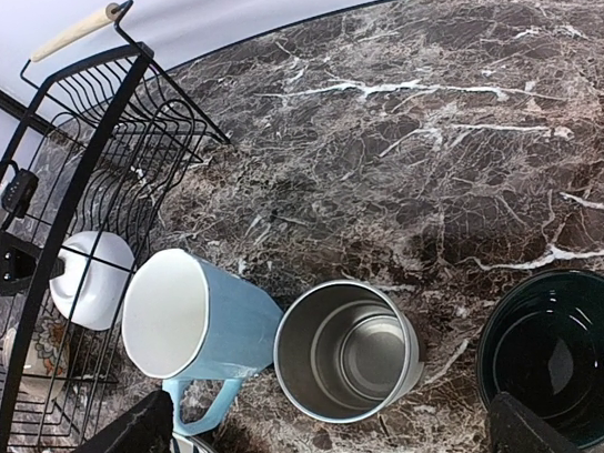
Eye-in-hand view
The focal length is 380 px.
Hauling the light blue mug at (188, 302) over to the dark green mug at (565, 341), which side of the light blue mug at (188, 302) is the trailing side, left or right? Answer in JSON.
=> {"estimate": "left"}
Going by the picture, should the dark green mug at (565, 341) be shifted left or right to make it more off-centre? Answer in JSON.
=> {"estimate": "right"}
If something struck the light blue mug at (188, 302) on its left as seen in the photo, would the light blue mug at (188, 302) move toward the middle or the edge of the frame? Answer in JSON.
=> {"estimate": "the middle"}
